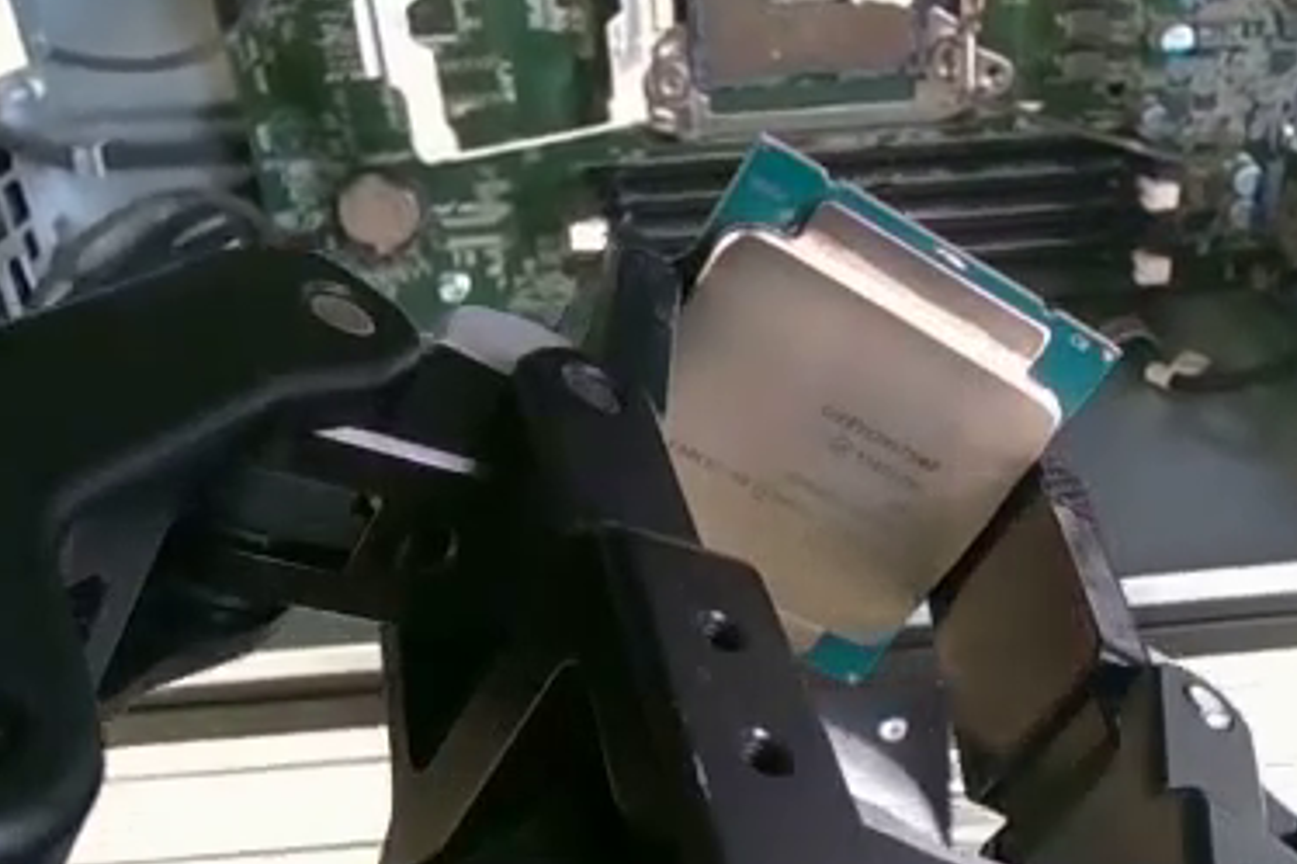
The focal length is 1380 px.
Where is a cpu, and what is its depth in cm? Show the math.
Location: (844, 432)
Edges: (686, 274), (988, 519)
Size in the image = √((988 - 686)² + (519 - 274)²) = 389 px
True size ≈ 4.1 cm
Distance = focal length · true size / size in the image = 1380 · 4.1 / 389 = 14.5 cm
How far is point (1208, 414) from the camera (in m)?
0.327
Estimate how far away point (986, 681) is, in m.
0.141
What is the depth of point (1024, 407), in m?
0.140
